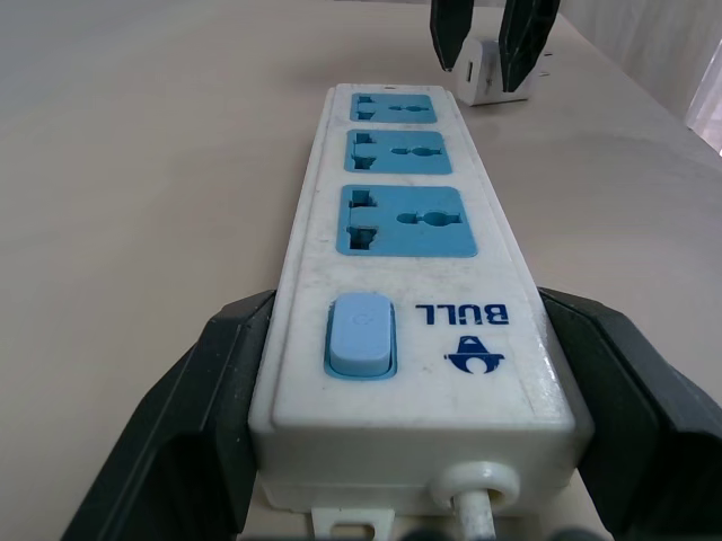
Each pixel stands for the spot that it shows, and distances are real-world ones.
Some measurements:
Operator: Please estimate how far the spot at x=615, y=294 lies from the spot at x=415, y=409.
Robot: about 0.094m
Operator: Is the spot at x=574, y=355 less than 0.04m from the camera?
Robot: no
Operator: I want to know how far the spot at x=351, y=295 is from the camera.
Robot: about 0.084m
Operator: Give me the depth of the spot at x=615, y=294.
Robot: about 0.134m
